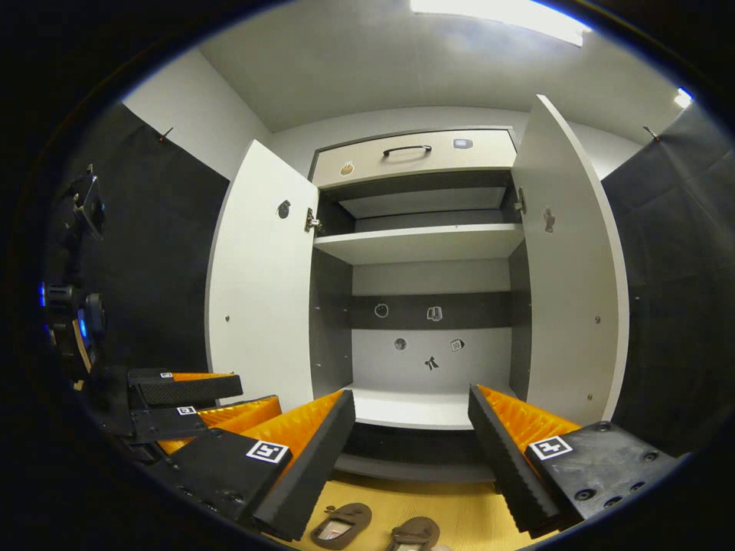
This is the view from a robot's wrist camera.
> The surface at column 360, row 224 — depth (cm)? No need to be exact. Digits only.
86
> The surface at column 540, row 401 — depth (cm)? No need to be exact. Digits only.
29
> The surface at column 308, row 141 — depth (cm)? No need to be exact. Digits only.
189
> The surface at column 361, row 340 — depth (cm)? No need to be exact. Digits only.
77
